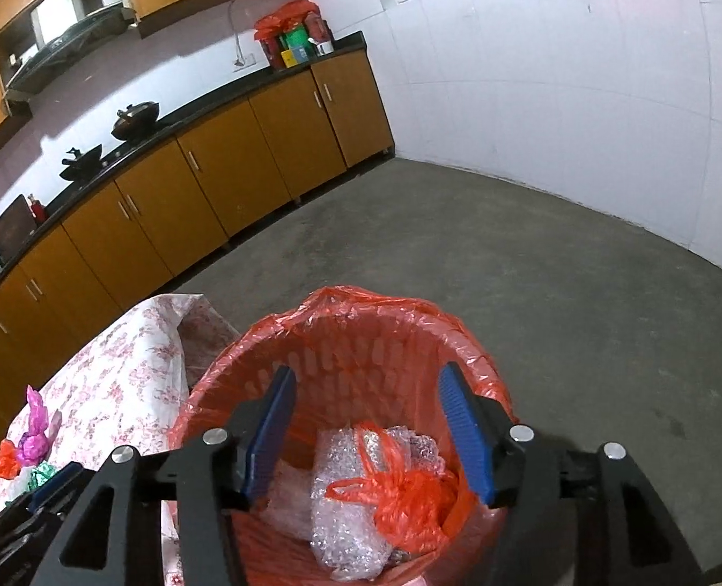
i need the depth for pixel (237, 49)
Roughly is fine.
roughly 1.6m
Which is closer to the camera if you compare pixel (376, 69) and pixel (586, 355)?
pixel (586, 355)
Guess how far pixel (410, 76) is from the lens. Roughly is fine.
roughly 1.4m
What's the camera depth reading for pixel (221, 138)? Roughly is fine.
roughly 1.4m
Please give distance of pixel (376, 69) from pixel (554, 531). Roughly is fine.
roughly 2.1m
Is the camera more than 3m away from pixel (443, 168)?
no
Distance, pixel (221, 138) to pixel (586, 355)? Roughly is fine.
roughly 1.7m
